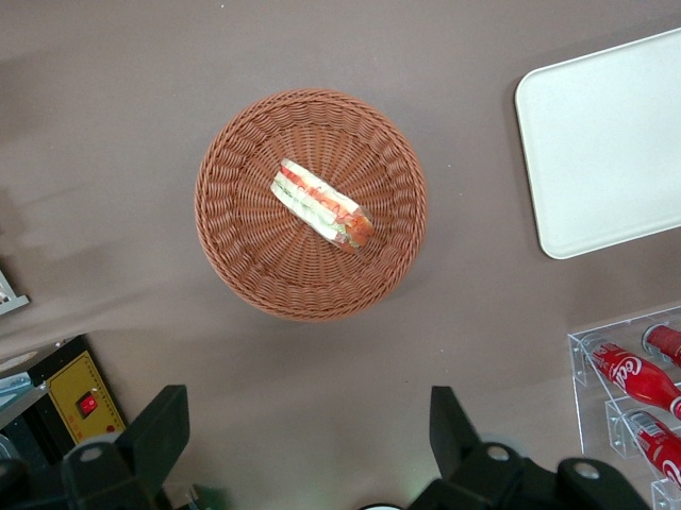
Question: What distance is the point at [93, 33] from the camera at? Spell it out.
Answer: Fifty-two centimetres

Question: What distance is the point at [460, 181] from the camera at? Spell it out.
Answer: Fifty-eight centimetres

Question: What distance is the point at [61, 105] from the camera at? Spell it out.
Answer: Fifty-three centimetres

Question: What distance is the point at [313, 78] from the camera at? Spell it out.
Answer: Fifty-four centimetres

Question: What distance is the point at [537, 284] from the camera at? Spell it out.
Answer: Sixty-two centimetres

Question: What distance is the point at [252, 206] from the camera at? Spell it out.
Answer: Fifty-six centimetres

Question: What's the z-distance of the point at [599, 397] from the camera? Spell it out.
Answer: Sixty-six centimetres

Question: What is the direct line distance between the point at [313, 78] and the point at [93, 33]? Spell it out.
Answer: Twenty-eight centimetres

